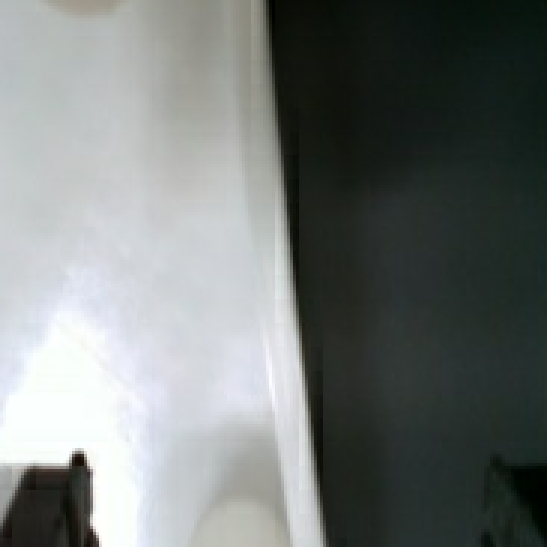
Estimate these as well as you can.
the surface at (1,192) camera distance - 107 millimetres.
the surface at (219,536) depth - 135 millimetres.
sensor-to-surface at (255,446) distance - 128 millimetres.
the surface at (216,246) z distance from camera - 113 millimetres.
distance from the surface at (255,446) to the surface at (219,536) - 20 millimetres.
